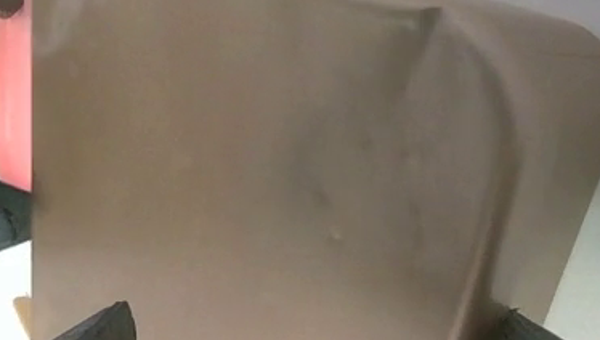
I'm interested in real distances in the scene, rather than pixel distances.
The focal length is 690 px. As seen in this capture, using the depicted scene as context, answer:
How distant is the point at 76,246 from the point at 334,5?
13.7cm

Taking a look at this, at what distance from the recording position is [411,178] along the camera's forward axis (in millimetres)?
135

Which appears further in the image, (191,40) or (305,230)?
(191,40)

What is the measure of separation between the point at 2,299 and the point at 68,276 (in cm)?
35.1

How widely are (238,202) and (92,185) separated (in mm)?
75

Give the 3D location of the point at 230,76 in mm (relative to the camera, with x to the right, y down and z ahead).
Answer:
(-17, -22, 172)

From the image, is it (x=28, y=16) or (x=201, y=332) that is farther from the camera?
(x=28, y=16)

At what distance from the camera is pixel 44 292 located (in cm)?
26.0

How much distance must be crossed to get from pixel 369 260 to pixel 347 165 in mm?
20

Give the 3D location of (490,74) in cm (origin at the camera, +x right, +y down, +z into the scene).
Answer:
(3.3, -1.6, 12.3)

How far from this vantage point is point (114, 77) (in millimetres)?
213

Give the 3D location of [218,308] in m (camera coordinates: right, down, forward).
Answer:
(-0.021, 0.037, 0.182)

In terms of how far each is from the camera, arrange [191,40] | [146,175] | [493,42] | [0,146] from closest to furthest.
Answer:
[493,42] < [191,40] < [146,175] < [0,146]

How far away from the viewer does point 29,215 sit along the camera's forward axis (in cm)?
26.4

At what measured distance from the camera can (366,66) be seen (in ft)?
0.464

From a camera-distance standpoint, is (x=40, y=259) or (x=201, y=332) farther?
(x=40, y=259)

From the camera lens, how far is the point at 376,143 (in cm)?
14.1

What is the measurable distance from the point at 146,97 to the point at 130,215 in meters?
0.037

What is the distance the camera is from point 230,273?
0.580 ft

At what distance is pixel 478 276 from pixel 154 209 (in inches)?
4.16

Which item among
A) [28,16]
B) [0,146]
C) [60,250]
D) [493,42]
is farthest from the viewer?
[0,146]

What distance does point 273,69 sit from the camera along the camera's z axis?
161 mm

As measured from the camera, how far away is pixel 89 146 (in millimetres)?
226
